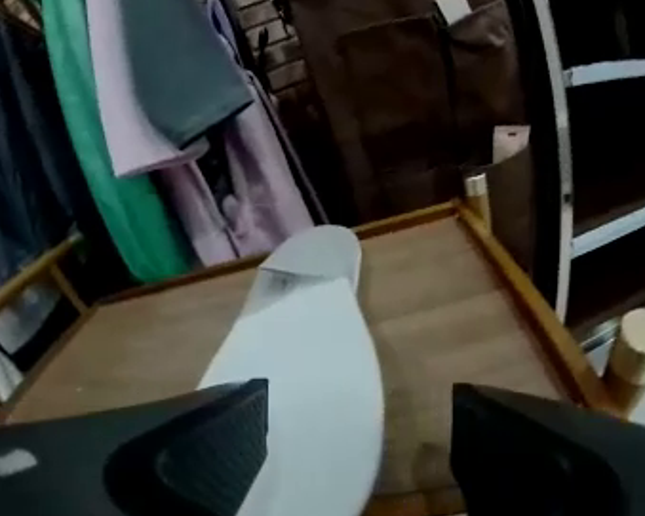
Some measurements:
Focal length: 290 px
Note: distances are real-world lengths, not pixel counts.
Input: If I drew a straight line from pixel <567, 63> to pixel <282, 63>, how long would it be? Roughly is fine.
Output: roughly 657 mm
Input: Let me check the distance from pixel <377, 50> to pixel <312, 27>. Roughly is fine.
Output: roughly 97 mm
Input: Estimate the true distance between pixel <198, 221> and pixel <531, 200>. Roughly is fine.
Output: roughly 552 mm
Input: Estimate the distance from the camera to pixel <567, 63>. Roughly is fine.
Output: roughly 292 mm
